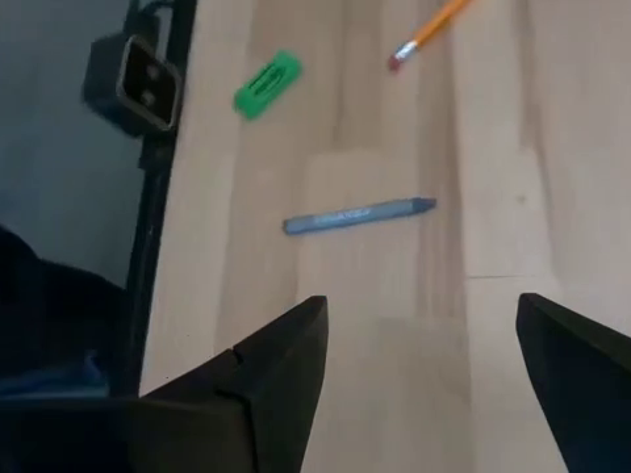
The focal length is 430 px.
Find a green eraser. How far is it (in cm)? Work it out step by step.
Pixel: (278, 74)
Edges: (240, 111), (293, 58)
Size in the image = √((293 - 240)² + (111 - 58)²) = 75 px
True size ≈ 4.9 cm
Distance from the camera = focal length × true size / size in the image = 430 × 4.9 / 75 = 28.1 cm
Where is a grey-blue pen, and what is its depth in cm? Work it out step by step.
Pixel: (402, 208)
Edges: (284, 228), (435, 202)
Size in the image = √((435 - 284)² + (228 - 202)²) = 153 px
True size ≈ 8.8 cm
Distance from the camera = focal length × true size / size in the image = 430 × 8.8 / 153 = 24.7 cm
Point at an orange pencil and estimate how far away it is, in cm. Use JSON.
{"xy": [409, 47], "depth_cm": 26.3}
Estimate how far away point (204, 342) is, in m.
0.241
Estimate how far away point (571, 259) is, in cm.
21.9
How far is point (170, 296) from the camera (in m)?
0.252
